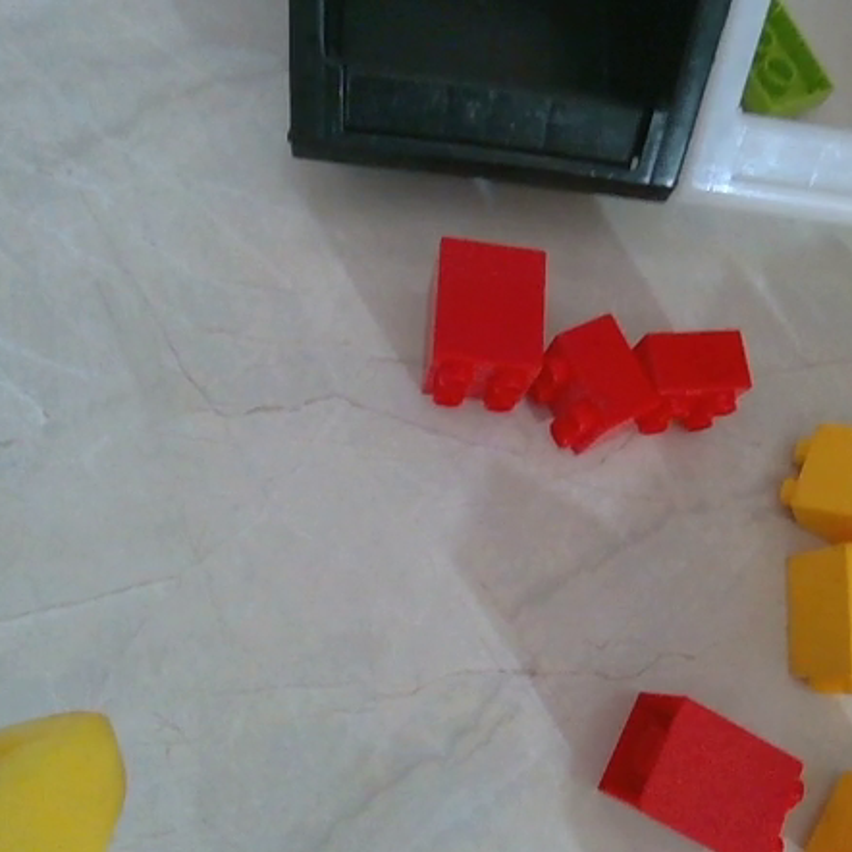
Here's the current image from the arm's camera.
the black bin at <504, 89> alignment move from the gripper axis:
right: 0.3 cm, then up: 7.4 cm
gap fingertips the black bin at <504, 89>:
19.5 cm
